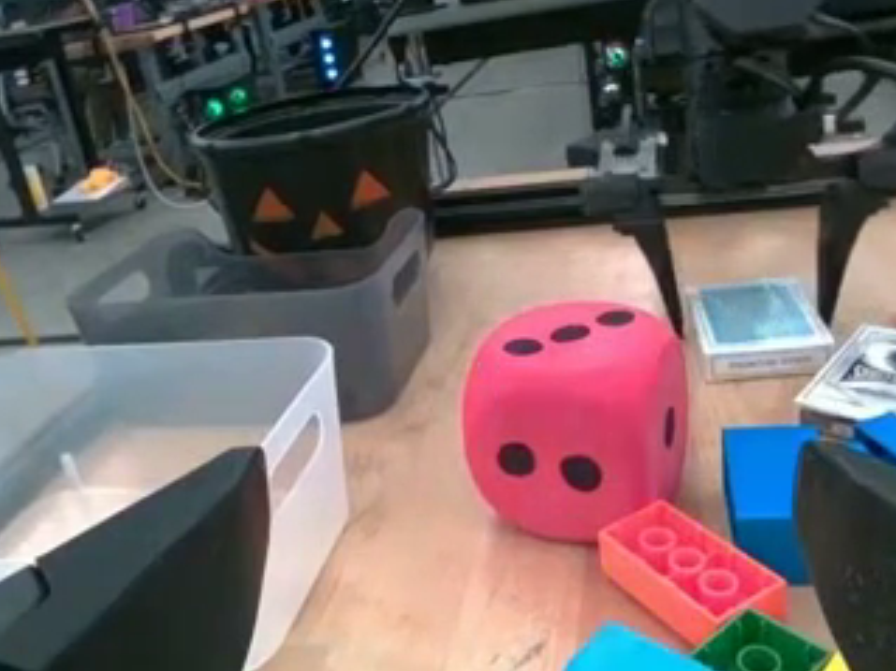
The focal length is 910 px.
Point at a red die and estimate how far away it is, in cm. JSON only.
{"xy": [580, 371], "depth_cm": 35.4}
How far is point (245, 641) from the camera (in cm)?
9.8
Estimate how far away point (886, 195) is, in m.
0.49
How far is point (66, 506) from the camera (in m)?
0.46
